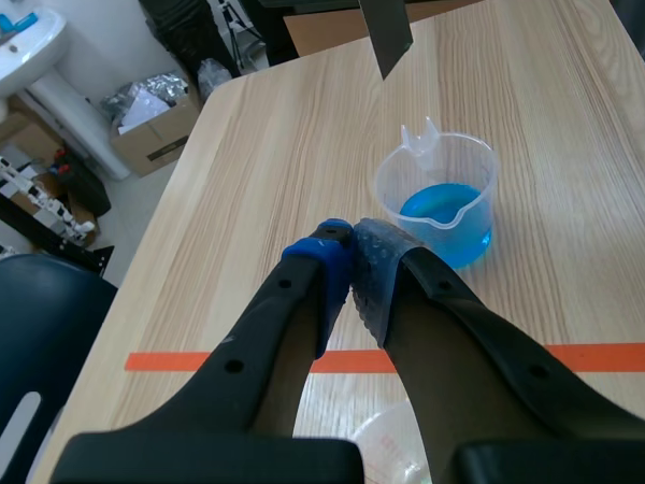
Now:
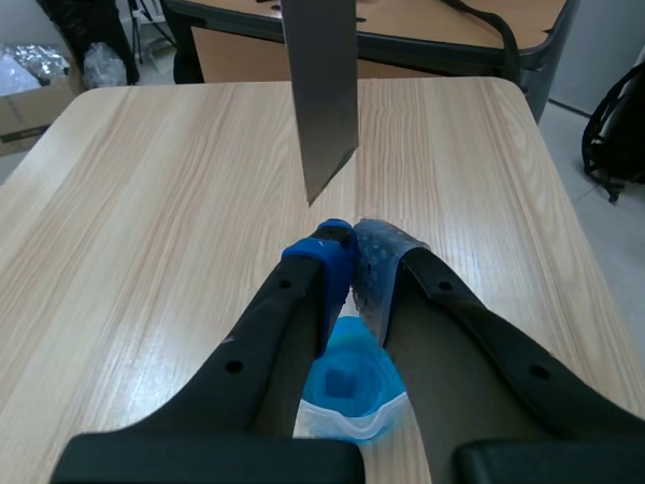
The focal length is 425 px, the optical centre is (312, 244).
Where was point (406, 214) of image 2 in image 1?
[485, 111]
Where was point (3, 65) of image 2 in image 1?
[140, 97]
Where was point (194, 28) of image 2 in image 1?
[285, 17]
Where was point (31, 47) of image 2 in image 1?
[157, 77]
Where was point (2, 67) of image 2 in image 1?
[140, 99]
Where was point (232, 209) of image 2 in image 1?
[342, 140]
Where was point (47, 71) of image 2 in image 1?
[172, 94]
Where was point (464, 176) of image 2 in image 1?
[537, 69]
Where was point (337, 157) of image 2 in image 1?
[399, 43]
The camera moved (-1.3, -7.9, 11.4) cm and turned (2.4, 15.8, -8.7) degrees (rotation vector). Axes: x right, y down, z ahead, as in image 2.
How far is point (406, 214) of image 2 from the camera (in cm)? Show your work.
Match in image 1: (485, 111)
Lens distortion: small
With the camera's turn undone = (485, 111) rotated by (-2.4, -15.8, 8.7) degrees = (373, 156)
Disparity in y = 156 - 214 = -58 px
Pixels from centre = 156 - 244 = -88 px
Depth = (focal length * move down - pixels from centre * move ahead) / disparity = (425 * (-7.9) - (-88) * 11.4) / (-58) = (-3357.5 - (-1003.2)) / (-58) = -2354.3 / (-58) = 40.6 cm
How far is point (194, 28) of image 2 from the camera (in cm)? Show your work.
Match in image 1: (285, 17)
Lens distortion: small
With the camera's turn undone = (285, 17) rotated by (-2.4, -15.8, 8.7) degrees = (200, 19)
Disparity in y = 19 - 28 = -9 px, too small to triangulate
Depth ≈ 86.6 cm
